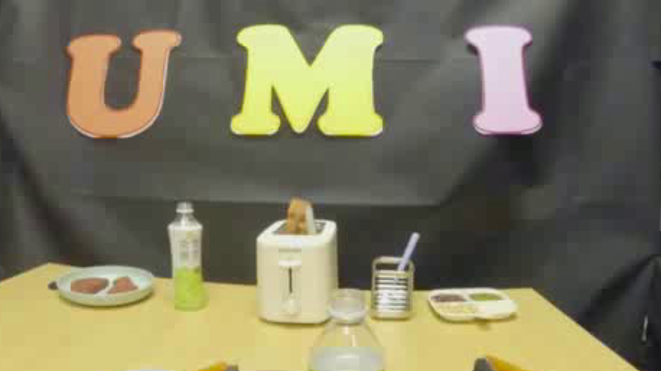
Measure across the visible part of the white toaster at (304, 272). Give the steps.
True size: about 13.4 cm
Edge pixels: (257, 272), (336, 272)
Size in the image = 336 - 257 = 79 px
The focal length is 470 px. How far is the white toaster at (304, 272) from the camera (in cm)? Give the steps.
Distance = focal length * true size / size in the image = 470 * 13.4 / 79 = 79.7 cm
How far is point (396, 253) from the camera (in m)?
1.047
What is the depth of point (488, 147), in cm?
104.9
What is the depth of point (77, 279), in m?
0.826
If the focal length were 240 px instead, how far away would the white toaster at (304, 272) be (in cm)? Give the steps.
Distance = focal length * true size / size in the image = 240 * 13.4 / 79 = 40.7 cm
